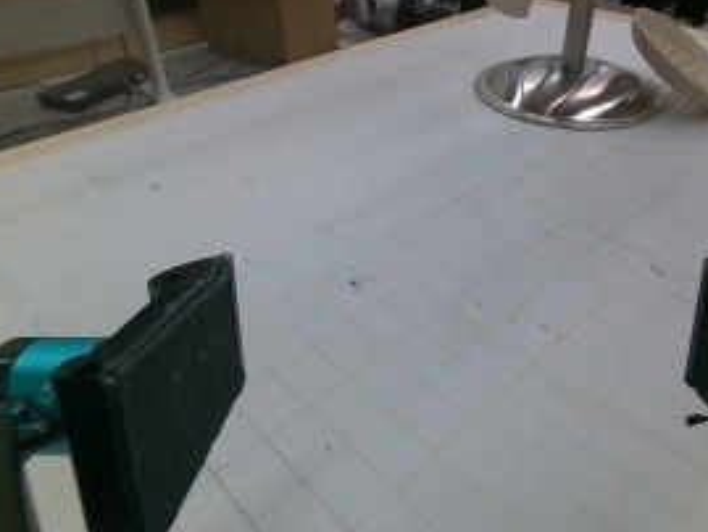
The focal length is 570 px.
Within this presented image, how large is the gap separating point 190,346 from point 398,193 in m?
0.259

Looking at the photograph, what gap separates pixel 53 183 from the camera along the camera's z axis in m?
0.364

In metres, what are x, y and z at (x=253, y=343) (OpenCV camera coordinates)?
(-0.041, 0.033, 0.245)

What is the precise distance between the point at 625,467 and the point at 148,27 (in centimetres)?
201.4

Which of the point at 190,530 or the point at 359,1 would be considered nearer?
the point at 190,530

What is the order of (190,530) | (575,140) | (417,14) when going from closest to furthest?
(190,530) < (575,140) < (417,14)

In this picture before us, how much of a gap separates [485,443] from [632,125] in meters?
0.292

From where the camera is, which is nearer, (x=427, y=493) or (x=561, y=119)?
(x=427, y=493)

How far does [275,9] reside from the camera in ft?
6.992

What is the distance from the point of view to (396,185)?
339mm

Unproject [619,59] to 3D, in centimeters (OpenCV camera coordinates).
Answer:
(24.3, -18.9, 49.8)

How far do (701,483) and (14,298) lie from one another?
0.965 ft

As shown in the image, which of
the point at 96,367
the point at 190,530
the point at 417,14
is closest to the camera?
the point at 96,367

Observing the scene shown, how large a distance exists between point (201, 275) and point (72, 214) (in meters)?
0.277

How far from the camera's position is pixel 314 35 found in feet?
7.446

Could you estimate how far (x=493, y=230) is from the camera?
0.298m

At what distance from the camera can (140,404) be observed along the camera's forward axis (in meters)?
0.070

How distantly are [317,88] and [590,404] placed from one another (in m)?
0.346

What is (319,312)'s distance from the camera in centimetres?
25.7

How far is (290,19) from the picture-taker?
2.161 meters

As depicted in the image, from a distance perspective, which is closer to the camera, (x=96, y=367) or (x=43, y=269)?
(x=96, y=367)

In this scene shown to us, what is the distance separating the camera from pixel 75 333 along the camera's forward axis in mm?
258

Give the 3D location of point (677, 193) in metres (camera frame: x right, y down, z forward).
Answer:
(0.189, -0.042, 0.316)
